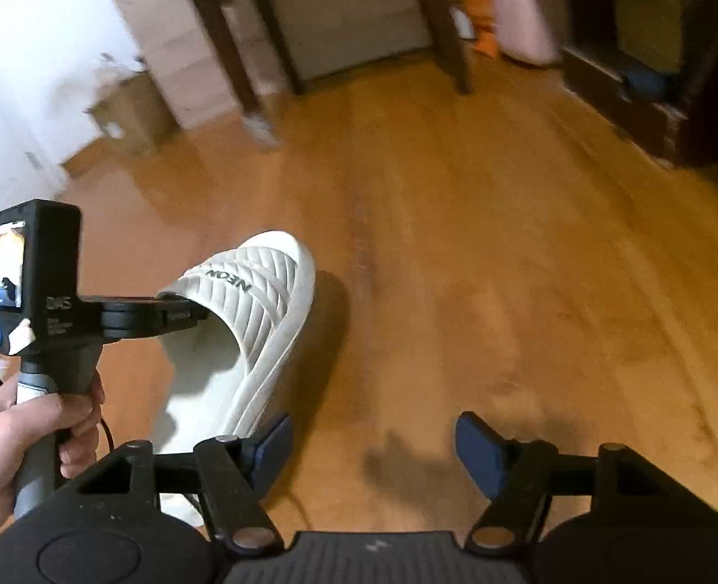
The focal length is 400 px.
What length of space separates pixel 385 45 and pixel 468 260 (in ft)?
2.843

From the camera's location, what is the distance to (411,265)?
0.452 m

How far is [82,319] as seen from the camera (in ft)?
0.658

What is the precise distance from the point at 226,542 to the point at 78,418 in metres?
0.218

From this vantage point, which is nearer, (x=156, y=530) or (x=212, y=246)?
(x=156, y=530)

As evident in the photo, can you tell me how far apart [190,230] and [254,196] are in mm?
131

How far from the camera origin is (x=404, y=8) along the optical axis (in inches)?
35.38

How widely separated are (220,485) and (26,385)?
212mm

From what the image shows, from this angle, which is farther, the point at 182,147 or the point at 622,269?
the point at 182,147

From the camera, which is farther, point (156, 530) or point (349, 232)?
point (349, 232)

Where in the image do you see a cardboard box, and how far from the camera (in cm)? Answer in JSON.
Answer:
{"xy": [121, 110], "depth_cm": 105.5}

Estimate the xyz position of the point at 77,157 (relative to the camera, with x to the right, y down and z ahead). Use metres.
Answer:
(-1.319, -0.656, 1.508)

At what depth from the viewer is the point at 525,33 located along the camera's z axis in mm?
668

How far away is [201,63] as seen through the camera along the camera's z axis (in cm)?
106.8

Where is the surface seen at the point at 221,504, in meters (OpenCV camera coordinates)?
(-0.025, 0.038, 0.063)

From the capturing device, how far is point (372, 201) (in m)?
0.560

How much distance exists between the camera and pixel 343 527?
0.278 metres

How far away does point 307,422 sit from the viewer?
0.355 meters

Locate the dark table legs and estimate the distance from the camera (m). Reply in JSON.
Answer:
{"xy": [449, 33], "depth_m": 0.627}

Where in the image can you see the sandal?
(258, 323)
